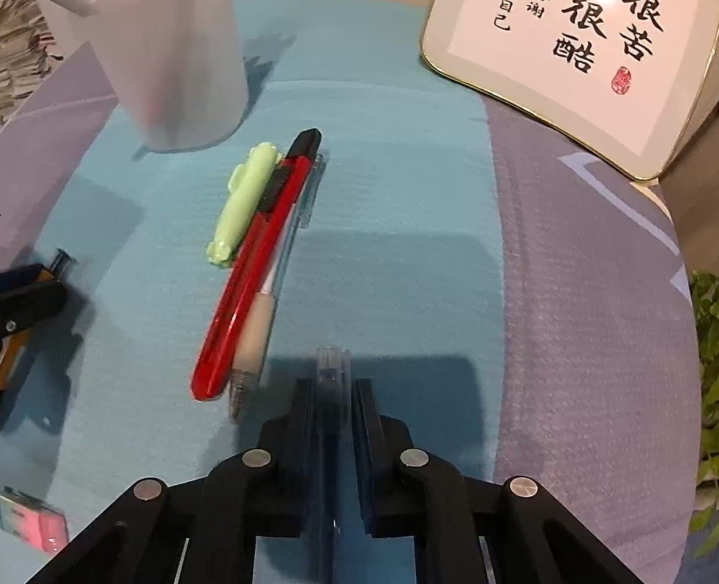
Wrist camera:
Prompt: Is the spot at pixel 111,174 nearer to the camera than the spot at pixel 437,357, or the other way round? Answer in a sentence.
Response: Pretty sure it's the spot at pixel 437,357.

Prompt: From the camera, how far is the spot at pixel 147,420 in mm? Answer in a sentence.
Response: Its depth is about 116 mm.

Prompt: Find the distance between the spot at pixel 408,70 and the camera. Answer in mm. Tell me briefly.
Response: About 212 mm from the camera.

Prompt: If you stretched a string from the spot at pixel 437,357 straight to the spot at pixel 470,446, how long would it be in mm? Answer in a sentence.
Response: The distance is about 37 mm.

